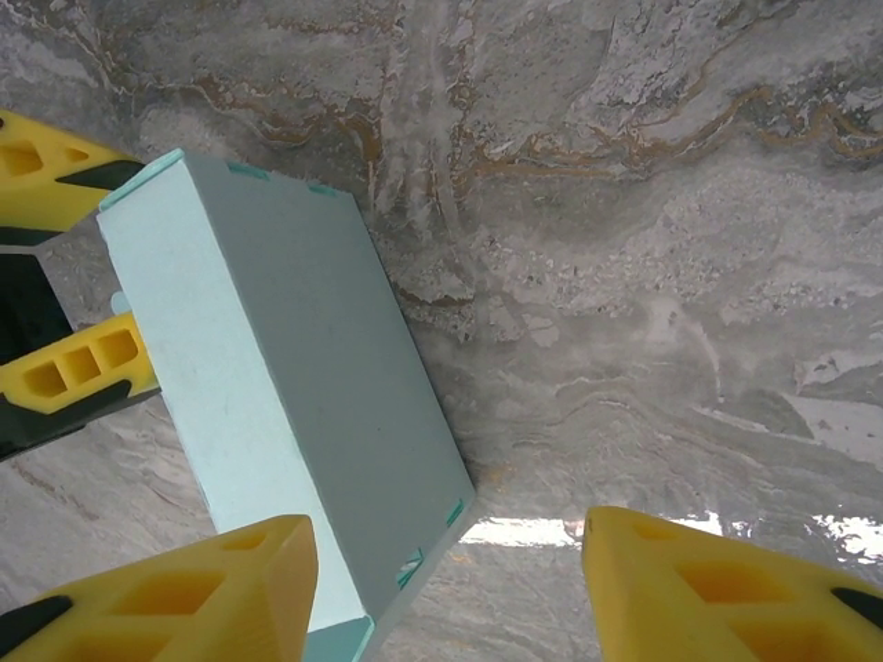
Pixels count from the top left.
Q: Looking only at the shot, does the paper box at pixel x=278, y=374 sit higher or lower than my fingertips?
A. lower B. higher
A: B.
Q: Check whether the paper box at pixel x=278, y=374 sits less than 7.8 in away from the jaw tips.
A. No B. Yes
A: B.
